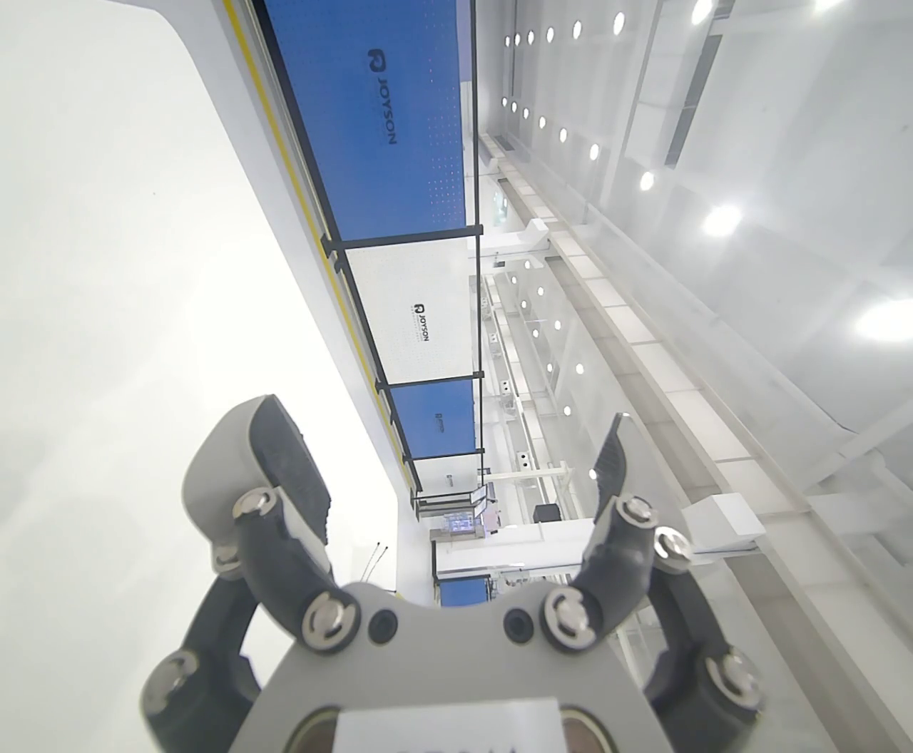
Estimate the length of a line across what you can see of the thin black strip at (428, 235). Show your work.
True size: about 93.9 cm
Edges: (332, 247), (483, 229)
Size in the image = sqrt((483 - 332)^2 + (247 - 229)^2) = 152 px
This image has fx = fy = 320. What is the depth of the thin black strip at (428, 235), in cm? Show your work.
Depth = focal length * true size / size in the image = 320 * 93.9 / 152 = 197.7 cm
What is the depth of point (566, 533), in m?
4.40
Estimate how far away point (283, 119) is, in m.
1.67
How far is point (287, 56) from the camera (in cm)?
153.1
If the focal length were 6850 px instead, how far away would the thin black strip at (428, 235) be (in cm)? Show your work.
Depth = focal length * true size / size in the image = 6850 * 93.9 / 152 = 4231.7 cm
